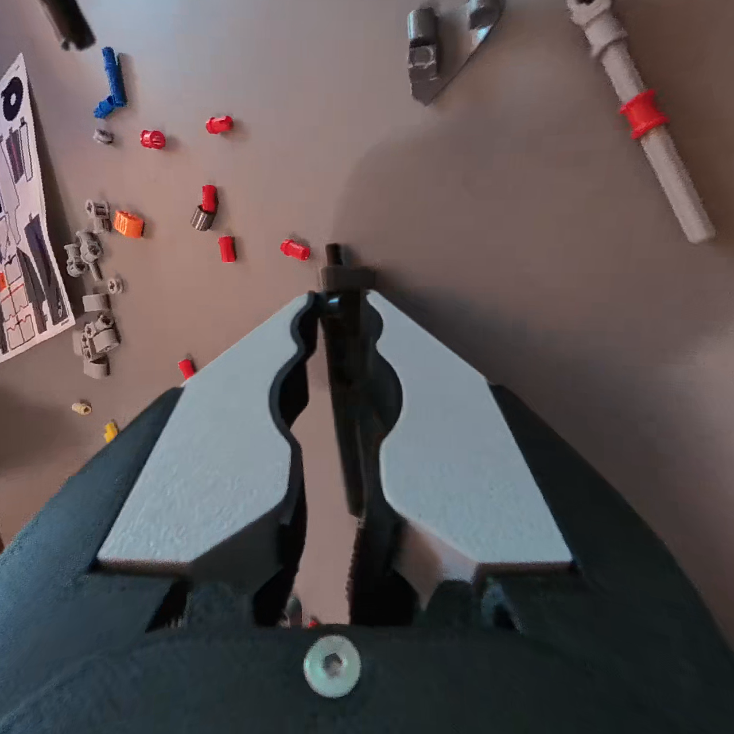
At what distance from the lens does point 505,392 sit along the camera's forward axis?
0.10m

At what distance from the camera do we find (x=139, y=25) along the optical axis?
181mm

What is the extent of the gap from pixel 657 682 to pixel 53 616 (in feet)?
0.23

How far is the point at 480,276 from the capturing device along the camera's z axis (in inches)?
5.25

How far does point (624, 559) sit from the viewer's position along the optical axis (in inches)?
2.65

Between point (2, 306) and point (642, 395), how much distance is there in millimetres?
355

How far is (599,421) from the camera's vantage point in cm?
12.6

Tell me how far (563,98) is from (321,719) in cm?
13.3

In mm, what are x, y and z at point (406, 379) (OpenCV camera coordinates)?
(8, 2, 97)

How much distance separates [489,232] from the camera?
13.0cm

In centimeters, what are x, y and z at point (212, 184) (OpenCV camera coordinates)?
(-6.2, -7.3, 17.8)

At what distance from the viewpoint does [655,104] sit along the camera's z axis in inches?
4.02

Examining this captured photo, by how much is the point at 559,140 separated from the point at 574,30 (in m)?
0.03

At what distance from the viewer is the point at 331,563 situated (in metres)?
0.18

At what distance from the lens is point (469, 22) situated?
0.380 ft

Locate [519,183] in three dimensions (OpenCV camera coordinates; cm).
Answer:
(4.0, -4.9, 12.3)
